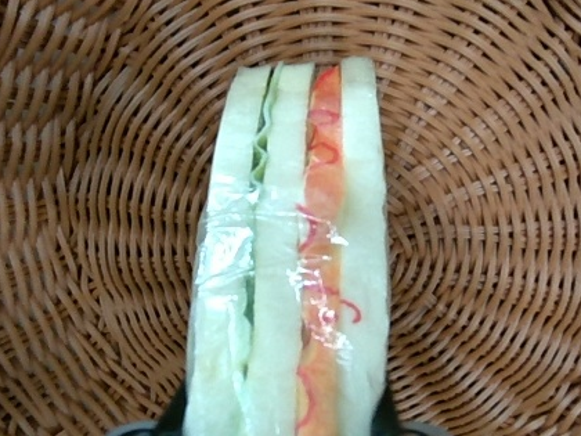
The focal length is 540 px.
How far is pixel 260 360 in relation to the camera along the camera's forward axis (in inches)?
5.02

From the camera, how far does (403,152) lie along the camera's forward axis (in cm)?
19.8

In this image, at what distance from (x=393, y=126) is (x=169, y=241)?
0.100 m

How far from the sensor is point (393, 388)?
218mm

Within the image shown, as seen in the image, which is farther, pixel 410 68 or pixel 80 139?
pixel 80 139

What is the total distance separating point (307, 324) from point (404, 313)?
0.092 m

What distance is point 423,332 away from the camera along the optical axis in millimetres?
212

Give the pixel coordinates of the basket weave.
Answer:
(548,161)

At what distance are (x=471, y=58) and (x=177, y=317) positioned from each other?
15.3 cm

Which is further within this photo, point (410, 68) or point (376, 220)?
point (410, 68)

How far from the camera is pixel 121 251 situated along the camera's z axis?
0.223 meters

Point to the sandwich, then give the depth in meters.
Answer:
(293, 258), 0.137 meters

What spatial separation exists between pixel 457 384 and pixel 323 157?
12.3cm

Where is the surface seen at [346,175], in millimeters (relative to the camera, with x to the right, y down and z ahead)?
(15, -12, 146)

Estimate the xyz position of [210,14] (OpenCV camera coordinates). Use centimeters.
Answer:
(-2.8, -7.4, 19.7)

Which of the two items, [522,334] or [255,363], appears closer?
[255,363]

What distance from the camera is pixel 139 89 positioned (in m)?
0.209

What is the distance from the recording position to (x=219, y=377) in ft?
0.417

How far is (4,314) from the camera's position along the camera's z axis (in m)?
0.209
